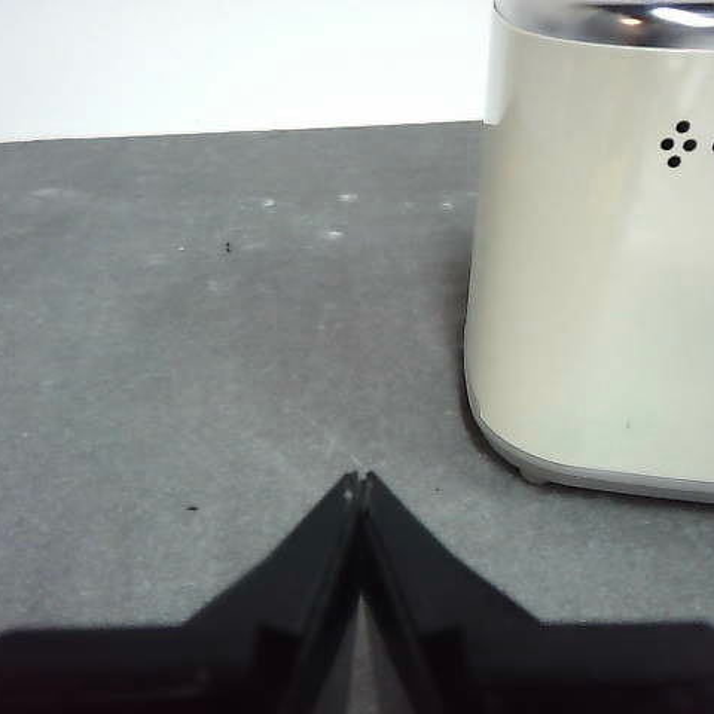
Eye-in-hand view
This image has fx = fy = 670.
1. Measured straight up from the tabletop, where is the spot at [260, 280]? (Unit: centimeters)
0.0 cm
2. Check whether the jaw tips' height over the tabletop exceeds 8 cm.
yes
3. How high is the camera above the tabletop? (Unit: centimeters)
20.4 cm
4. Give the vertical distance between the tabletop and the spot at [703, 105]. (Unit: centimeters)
15.5 cm
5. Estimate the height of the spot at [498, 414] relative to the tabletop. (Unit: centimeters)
3.3 cm
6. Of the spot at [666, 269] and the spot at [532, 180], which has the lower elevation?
the spot at [666, 269]
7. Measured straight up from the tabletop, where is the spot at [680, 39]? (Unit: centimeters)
17.1 cm
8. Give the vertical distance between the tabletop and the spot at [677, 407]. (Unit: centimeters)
5.7 cm
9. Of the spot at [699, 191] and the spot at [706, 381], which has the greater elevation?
the spot at [699, 191]
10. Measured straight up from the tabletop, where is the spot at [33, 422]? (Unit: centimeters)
0.0 cm
